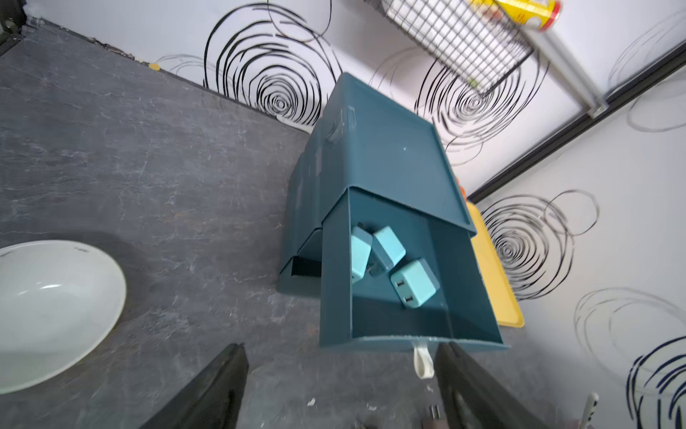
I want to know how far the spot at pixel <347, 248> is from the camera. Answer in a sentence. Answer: Looking through the camera, the spot at pixel <347, 248> is about 207 millimeters away.
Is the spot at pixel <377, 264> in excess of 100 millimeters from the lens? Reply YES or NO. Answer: YES
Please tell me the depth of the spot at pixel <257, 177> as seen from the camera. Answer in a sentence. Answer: Measured from the camera, the spot at pixel <257, 177> is 456 millimeters away.
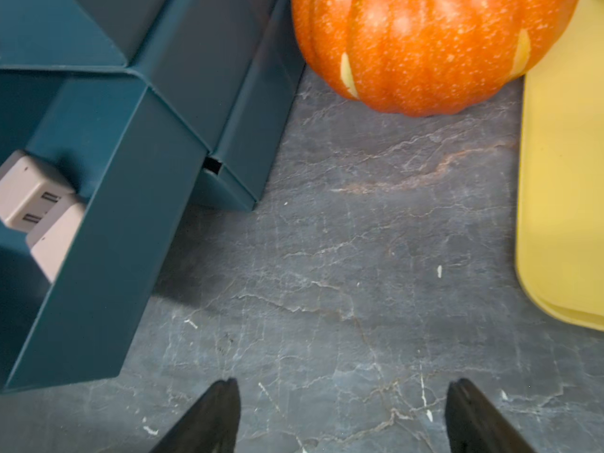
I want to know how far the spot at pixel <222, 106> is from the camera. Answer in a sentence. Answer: Looking through the camera, the spot at pixel <222, 106> is about 231 millimeters away.
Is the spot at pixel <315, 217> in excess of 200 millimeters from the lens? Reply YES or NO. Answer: YES
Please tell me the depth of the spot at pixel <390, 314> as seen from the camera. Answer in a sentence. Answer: Measured from the camera, the spot at pixel <390, 314> is 231 millimeters away.
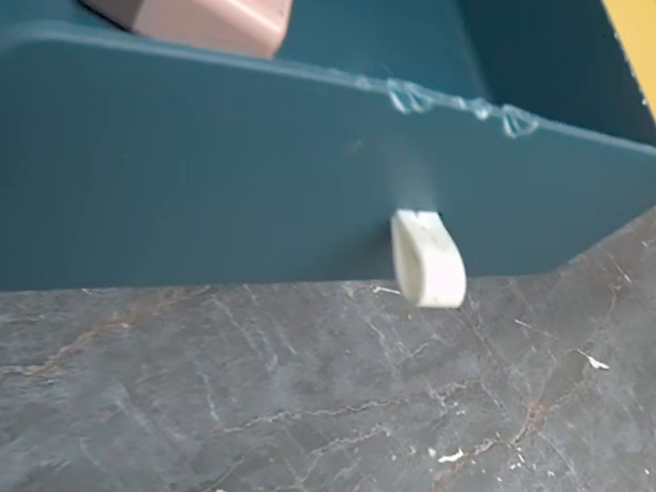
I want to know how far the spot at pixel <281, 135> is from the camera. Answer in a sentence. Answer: Looking through the camera, the spot at pixel <281, 135> is about 123 millimeters away.
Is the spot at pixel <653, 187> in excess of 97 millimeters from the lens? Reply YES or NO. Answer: YES
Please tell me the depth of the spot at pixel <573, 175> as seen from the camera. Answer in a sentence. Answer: Measured from the camera, the spot at pixel <573, 175> is 169 millimeters away.
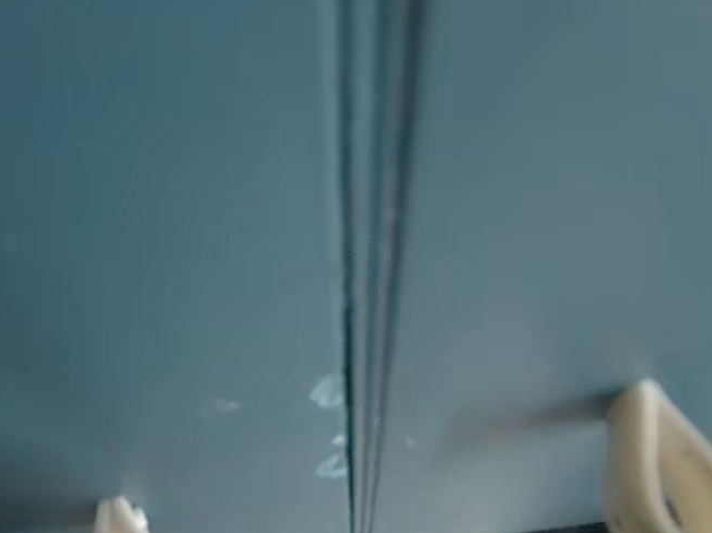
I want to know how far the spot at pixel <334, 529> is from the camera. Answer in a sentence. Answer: Looking through the camera, the spot at pixel <334, 529> is about 144 millimeters away.
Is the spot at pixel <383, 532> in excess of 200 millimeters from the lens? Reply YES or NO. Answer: NO
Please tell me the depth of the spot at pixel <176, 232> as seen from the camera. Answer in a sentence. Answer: Measured from the camera, the spot at pixel <176, 232> is 52 millimeters away.
